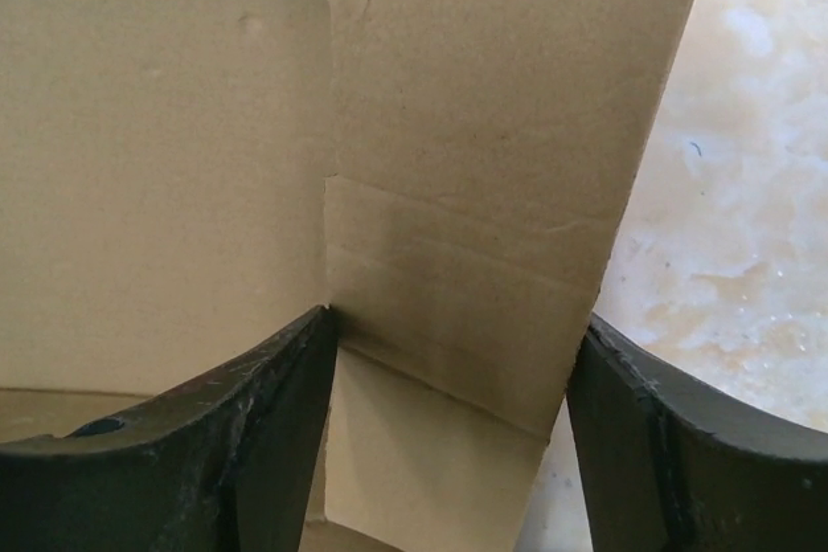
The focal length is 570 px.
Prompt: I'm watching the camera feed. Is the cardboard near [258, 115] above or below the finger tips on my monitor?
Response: In the picture, the cardboard near [258, 115] is above the finger tips.

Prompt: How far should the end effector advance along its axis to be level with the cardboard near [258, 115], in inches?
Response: 1.8 in or so.

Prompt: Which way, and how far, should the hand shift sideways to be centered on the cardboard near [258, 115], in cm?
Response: Maybe 5.2 cm to the left.

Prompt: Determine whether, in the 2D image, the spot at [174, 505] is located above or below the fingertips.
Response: In the 2D image, the spot at [174, 505] is below the fingertips.

